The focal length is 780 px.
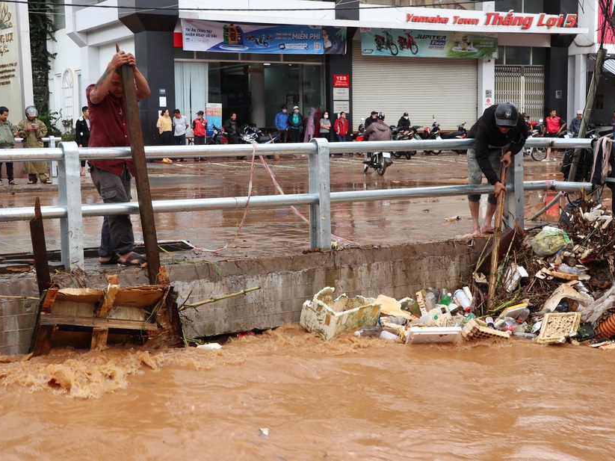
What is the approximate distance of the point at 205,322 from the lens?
6.11 meters

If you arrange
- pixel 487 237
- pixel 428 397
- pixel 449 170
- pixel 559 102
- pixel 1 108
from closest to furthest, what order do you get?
pixel 428 397, pixel 487 237, pixel 1 108, pixel 449 170, pixel 559 102

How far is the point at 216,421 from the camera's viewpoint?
4.70m

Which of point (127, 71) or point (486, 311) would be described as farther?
point (486, 311)

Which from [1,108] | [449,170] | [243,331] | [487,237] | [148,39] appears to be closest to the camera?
[243,331]

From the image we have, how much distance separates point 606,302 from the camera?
6494 millimetres

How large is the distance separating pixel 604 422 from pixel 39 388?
140 inches

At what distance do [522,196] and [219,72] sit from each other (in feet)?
70.3

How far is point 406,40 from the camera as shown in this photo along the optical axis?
97.5 feet

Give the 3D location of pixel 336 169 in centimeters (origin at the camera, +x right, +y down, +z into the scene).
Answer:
(79, -163, 2099)

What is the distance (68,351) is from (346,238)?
306 cm

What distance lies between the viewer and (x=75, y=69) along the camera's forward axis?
2965 centimetres

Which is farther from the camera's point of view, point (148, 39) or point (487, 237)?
point (148, 39)

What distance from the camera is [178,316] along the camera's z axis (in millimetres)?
5759

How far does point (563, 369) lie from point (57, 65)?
1146 inches

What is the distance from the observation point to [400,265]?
7022mm

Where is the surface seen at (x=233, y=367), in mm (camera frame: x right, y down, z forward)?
(-529, 985, 5608)

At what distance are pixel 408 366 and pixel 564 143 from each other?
327cm

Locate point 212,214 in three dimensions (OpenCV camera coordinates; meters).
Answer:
(-1.26, -0.22, 10.41)

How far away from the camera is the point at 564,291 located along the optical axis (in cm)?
683

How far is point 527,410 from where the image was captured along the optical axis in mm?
4969

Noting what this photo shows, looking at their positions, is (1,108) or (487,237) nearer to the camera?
(487,237)

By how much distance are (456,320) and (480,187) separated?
1450mm
